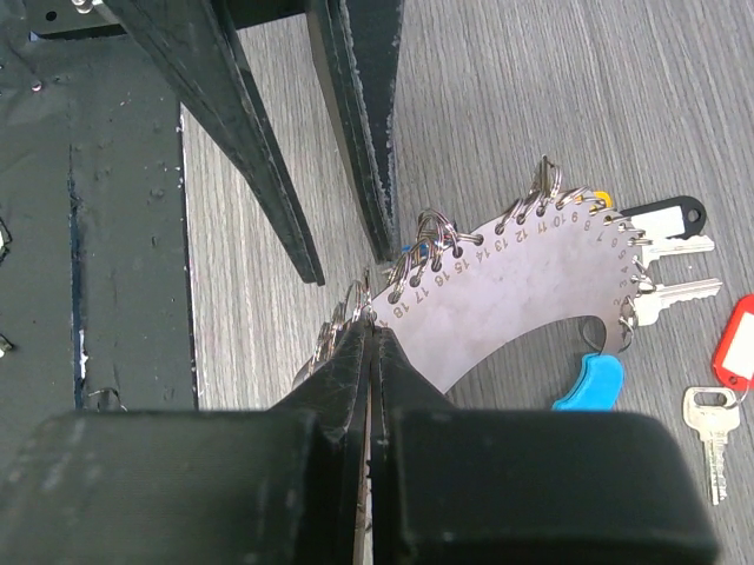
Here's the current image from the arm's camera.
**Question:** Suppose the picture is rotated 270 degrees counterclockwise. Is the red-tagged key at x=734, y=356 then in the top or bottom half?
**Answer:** bottom

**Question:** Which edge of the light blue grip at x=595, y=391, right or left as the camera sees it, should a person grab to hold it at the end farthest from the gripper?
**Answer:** right

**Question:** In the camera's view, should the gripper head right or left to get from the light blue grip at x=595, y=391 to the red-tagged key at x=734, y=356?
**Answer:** right

